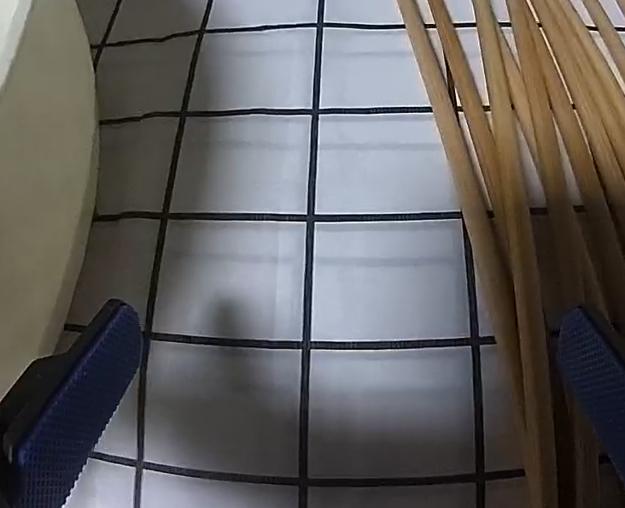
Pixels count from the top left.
The distance from the camera to pixel (250, 418) is 6 inches.
Ranking pixel (371, 117) and pixel (131, 326) by depth, the farther comes out as pixel (371, 117).
From the look of it, pixel (581, 150) is 6 inches from the camera.
Measured from the camera, pixel (354, 405) is 6 inches away.
Relative to the camera, pixel (422, 308) sits at a depth of 6 inches.
